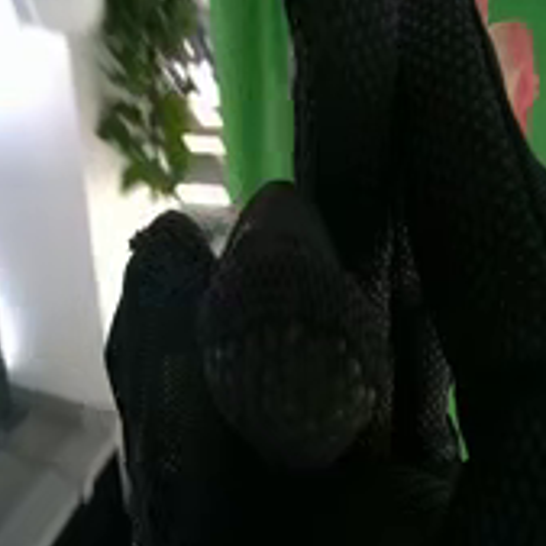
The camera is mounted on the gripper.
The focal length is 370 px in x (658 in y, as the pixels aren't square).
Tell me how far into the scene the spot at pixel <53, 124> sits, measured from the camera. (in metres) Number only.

2.61

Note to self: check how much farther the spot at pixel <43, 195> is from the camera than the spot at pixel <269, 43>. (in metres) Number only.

1.43

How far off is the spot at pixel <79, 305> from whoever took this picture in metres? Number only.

2.86

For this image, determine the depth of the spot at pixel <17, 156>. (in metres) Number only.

2.72

